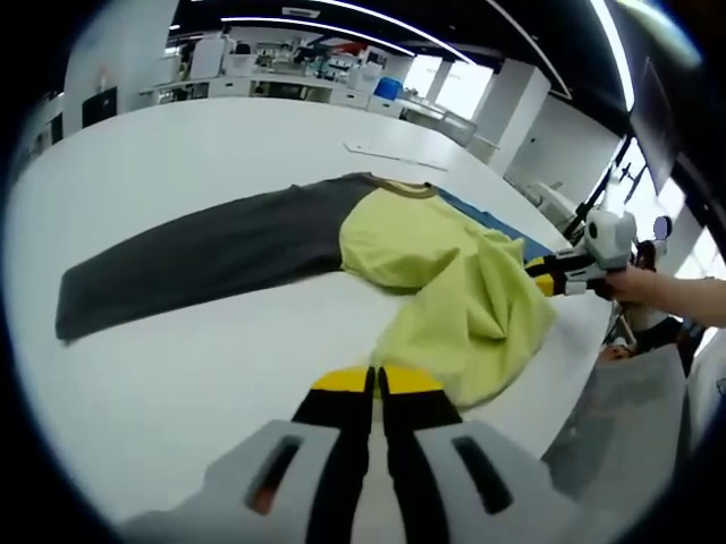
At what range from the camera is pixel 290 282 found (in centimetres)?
19.4

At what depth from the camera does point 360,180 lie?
1.156ft

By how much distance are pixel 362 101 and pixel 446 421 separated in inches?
100.24

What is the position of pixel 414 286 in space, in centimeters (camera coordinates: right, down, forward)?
(3.9, 2.0, 22.5)

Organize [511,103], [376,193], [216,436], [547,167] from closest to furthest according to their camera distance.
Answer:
[216,436]
[376,193]
[511,103]
[547,167]

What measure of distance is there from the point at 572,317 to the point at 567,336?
68 millimetres

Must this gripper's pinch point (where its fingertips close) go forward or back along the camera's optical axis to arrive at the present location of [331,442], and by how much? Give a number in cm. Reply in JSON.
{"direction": "back", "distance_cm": 7.0}

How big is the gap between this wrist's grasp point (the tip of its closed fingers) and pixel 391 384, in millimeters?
33

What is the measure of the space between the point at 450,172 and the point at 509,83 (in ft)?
14.569

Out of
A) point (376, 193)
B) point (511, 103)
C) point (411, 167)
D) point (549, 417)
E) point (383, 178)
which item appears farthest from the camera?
point (511, 103)

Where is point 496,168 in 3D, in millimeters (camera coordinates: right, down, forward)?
(2320, -1835, 3835)

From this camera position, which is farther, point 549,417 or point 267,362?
point 549,417

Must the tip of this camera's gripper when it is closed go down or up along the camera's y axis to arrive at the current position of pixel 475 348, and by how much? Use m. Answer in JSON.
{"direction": "down", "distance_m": 0.021}

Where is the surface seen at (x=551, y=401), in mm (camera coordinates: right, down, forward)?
(199, 153, 178)

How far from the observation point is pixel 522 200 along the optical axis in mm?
734

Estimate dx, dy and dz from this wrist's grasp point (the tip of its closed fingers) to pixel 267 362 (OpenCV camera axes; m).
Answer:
(-0.070, 0.015, 0.017)

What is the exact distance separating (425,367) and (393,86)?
2.807 metres

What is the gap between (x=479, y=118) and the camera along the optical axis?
362.4 centimetres

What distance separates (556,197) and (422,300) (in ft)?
7.868

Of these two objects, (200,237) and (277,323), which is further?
(200,237)

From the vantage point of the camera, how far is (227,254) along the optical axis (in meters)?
0.185

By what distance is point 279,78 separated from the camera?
1.664 metres

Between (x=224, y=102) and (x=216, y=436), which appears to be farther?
(x=224, y=102)

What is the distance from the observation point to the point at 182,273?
155mm

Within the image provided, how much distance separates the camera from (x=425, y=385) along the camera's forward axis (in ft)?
0.297

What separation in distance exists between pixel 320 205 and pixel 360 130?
1.520 ft

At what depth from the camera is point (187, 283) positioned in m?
0.152
